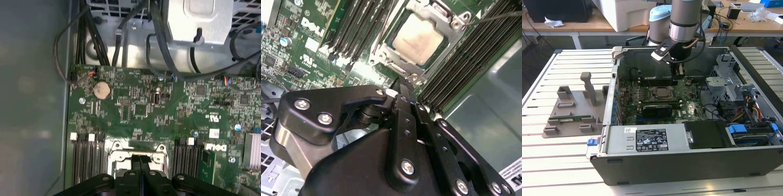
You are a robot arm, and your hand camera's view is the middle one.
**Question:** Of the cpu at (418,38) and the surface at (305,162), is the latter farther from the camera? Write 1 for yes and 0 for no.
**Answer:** 0

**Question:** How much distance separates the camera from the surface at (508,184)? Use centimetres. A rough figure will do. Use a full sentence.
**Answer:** The surface at (508,184) sits 9 cm from the camera.

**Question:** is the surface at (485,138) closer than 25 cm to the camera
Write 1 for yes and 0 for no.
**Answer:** 1

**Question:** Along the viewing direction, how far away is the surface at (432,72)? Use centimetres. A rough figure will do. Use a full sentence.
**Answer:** Relative to the camera, the surface at (432,72) sits at a depth of 19 cm.

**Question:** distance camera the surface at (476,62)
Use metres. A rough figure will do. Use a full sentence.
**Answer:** The surface at (476,62) is at a depth of 0.19 m.

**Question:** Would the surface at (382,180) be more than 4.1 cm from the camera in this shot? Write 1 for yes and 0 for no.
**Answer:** 1

